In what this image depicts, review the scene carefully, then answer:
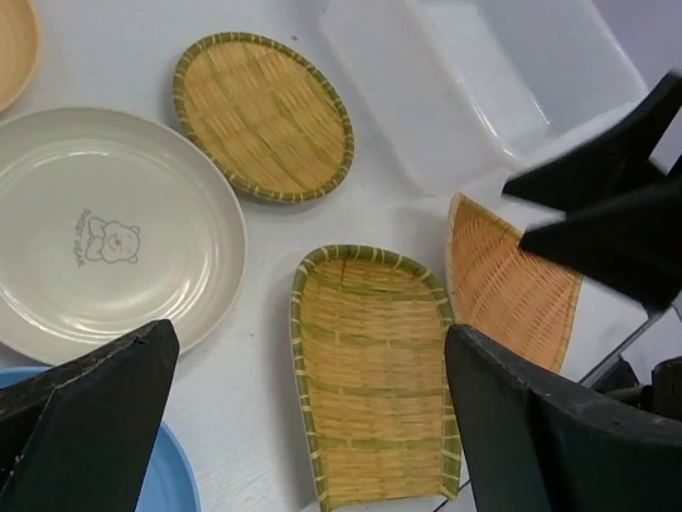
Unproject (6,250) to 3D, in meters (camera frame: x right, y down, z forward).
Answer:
(-0.221, -0.004, 0.318)

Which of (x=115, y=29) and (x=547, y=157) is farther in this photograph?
(x=547, y=157)

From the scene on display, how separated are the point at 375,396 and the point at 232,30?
1.245ft

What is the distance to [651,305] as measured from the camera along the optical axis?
0.269m

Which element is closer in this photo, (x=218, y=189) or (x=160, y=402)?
(x=160, y=402)

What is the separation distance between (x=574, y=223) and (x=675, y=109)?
0.117 m

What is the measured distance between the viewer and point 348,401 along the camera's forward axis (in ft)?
1.303

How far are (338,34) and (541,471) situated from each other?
1.819 feet

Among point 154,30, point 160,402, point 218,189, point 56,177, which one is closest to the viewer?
point 160,402

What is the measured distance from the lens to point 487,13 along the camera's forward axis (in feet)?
2.503

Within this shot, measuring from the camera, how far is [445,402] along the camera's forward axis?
43.1cm

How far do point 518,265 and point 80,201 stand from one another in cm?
44.8

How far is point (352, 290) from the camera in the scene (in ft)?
1.447

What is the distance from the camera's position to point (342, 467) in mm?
361

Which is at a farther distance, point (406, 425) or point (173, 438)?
point (406, 425)

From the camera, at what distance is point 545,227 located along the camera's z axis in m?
0.272

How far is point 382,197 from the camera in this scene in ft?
1.718

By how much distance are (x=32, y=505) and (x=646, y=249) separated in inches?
11.19

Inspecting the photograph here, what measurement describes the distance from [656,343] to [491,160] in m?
0.449

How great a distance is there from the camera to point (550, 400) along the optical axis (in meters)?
0.086

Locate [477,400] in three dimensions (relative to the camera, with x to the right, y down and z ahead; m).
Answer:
(0.033, 0.035, 0.119)

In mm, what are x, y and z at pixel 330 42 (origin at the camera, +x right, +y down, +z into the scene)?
(-12, -243, 572)

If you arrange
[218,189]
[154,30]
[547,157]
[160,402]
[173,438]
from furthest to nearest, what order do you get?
[547,157], [154,30], [218,189], [173,438], [160,402]
